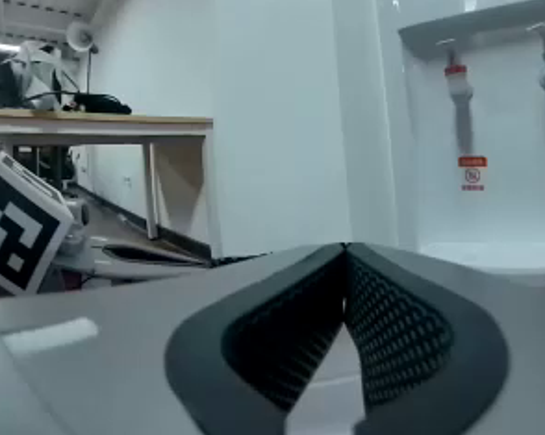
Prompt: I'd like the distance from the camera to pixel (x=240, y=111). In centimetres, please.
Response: 80.0 centimetres.

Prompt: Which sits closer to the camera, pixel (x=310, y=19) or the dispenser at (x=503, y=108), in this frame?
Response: The dispenser at (x=503, y=108).

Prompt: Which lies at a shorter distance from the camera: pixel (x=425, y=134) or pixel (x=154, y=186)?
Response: Pixel (x=425, y=134).

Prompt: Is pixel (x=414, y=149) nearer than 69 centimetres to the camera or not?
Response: Yep.

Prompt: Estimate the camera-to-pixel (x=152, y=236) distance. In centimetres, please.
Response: 221.3 centimetres.

